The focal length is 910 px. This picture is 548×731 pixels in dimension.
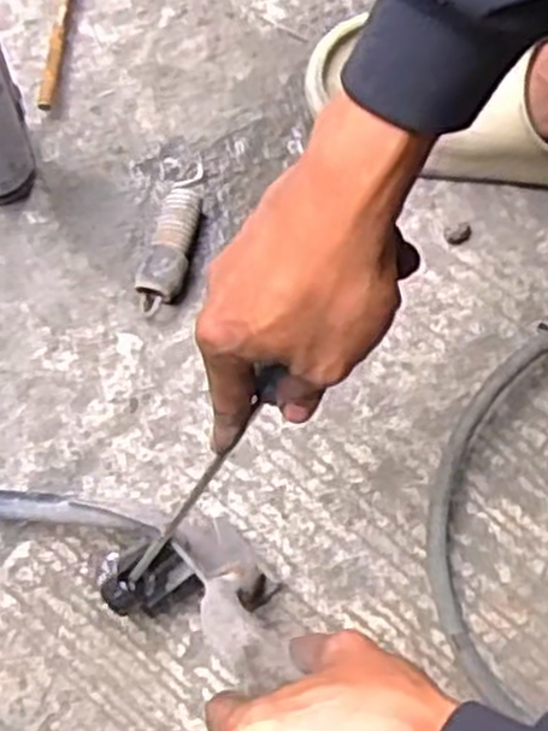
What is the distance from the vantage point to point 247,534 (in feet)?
1.982

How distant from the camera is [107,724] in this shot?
1.873 ft

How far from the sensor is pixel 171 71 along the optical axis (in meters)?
0.696

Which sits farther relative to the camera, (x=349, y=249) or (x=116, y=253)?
(x=116, y=253)

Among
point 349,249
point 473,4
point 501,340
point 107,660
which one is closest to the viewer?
point 473,4

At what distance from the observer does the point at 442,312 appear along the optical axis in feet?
2.142

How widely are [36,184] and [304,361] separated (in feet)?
1.222

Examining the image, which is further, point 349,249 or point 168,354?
point 168,354

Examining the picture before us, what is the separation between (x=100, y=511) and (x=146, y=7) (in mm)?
400

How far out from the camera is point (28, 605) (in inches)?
23.04

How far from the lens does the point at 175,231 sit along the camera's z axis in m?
0.635

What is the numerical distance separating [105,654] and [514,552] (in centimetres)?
28.1

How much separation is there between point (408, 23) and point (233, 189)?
38.1 centimetres

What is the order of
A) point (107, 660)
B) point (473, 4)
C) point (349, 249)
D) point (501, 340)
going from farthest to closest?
1. point (501, 340)
2. point (107, 660)
3. point (349, 249)
4. point (473, 4)

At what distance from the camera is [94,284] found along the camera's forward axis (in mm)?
648

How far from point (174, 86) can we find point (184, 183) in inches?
3.51

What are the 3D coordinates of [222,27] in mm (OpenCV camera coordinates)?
(-41, -260, 707)

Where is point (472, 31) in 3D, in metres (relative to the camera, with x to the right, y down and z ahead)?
(0.061, -0.104, 0.292)

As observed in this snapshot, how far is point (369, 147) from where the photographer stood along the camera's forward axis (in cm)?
31.9

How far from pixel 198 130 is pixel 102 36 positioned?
108 mm

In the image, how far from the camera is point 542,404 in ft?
2.101

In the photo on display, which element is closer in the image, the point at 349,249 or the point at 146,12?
the point at 349,249

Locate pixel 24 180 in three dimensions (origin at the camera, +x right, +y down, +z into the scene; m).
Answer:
(-0.181, -0.134, 0.649)
